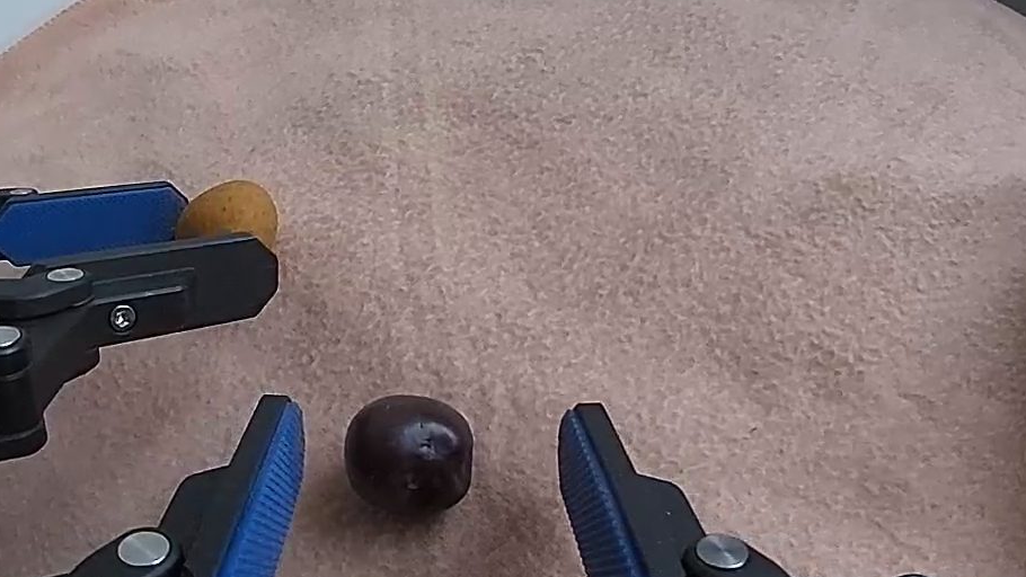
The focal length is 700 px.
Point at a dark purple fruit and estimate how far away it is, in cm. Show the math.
Location: (409, 447)
Edge pixels: (344, 454), (472, 454)
Apparent span = 472 - 344 = 128 px
Actual span ≈ 2.4 cm
Depth = focal length × actual span / apparent span = 700 × 2.4 / 128 = 13.1 cm
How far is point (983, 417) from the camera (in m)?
0.117
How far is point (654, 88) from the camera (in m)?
0.204
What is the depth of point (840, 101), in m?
0.188
